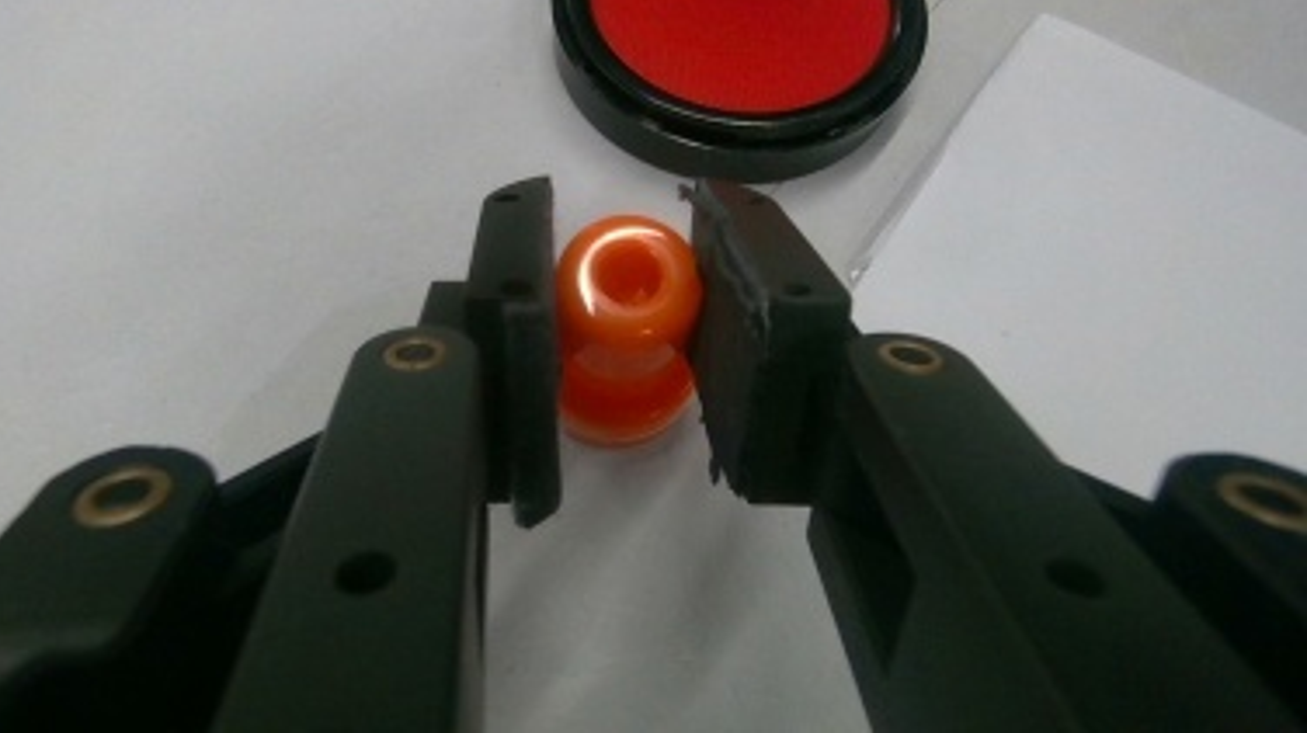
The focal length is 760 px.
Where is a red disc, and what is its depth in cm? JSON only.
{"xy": [742, 8], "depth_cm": 13.6}
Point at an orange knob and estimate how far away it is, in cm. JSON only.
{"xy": [627, 290], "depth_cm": 10.3}
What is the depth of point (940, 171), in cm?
13.7
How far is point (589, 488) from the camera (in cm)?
11.5
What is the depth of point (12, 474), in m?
0.115
